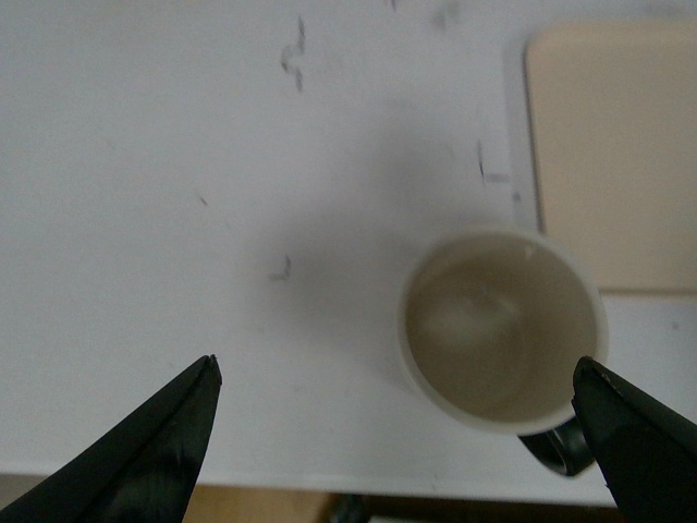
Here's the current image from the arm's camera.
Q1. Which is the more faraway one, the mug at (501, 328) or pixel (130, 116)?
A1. Pixel (130, 116).

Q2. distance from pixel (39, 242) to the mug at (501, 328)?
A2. ~13 in.

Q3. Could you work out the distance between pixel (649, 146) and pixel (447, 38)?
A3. ~7 in.

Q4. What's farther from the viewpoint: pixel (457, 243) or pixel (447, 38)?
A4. Pixel (447, 38).

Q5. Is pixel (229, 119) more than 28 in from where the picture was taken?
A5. No.

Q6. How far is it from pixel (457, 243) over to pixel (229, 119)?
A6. ~8 in.

